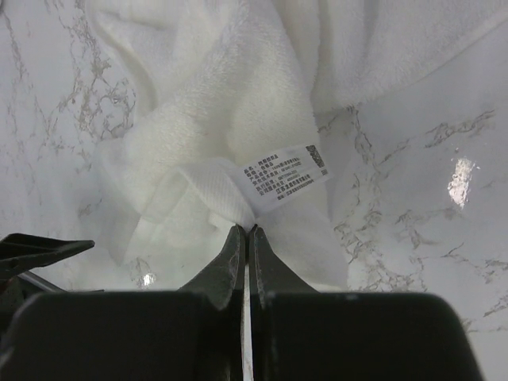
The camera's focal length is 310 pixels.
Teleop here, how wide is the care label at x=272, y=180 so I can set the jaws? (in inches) Approximately 1.0 in
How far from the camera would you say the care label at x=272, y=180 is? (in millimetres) Approximately 153 mm
